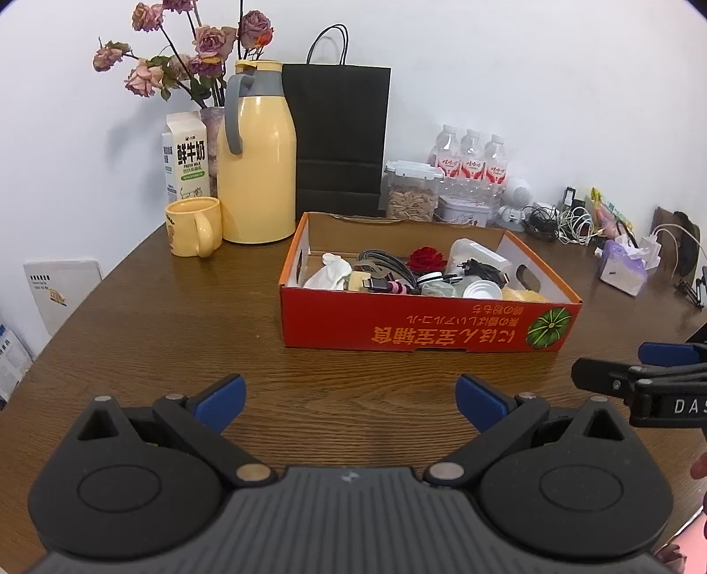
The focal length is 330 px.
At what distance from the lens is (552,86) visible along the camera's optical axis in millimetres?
611

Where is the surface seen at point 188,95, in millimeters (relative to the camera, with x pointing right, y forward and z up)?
(-379, 593, 465)

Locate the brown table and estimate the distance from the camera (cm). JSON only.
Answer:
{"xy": [146, 335], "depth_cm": 31.6}

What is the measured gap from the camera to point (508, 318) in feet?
1.005

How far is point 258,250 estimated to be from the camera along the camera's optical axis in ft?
1.709

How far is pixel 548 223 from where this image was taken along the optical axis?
2.381 feet

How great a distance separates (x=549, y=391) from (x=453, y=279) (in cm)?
16.2

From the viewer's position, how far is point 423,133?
688 millimetres

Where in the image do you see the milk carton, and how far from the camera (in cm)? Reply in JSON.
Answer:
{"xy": [185, 154], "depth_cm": 51.5}

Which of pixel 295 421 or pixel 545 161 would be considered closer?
pixel 295 421

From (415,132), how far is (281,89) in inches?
13.85

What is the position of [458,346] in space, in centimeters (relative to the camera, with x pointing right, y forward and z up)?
(11.0, 32.6, -5.3)

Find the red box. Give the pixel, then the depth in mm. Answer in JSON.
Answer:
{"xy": [423, 326], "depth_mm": 308}

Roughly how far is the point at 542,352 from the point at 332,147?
0.512m

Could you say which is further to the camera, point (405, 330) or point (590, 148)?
point (590, 148)

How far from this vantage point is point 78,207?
0.688 meters

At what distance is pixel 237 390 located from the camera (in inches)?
5.02

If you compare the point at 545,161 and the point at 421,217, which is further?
the point at 545,161

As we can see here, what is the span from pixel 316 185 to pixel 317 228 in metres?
0.192

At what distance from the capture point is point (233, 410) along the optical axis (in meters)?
0.124
